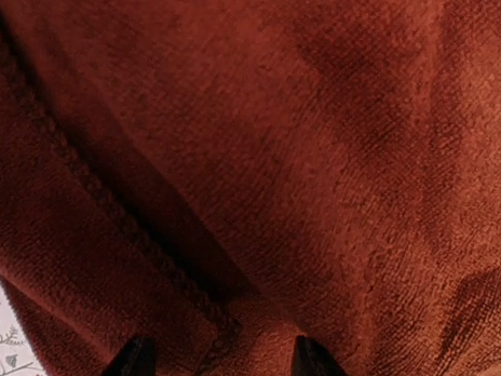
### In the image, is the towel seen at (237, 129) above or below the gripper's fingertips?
The towel seen at (237, 129) appears above the gripper's fingertips in the image.

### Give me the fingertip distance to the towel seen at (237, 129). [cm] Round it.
6 cm, roughly.

